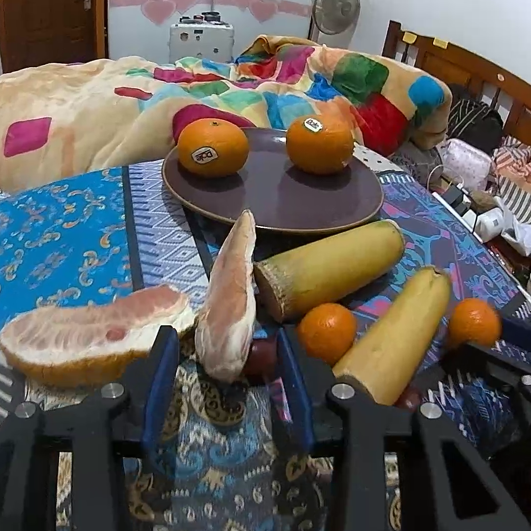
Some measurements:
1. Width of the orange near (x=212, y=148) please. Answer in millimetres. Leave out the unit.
60
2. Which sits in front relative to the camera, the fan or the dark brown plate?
dark brown plate
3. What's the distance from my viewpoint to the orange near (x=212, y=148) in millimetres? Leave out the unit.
226
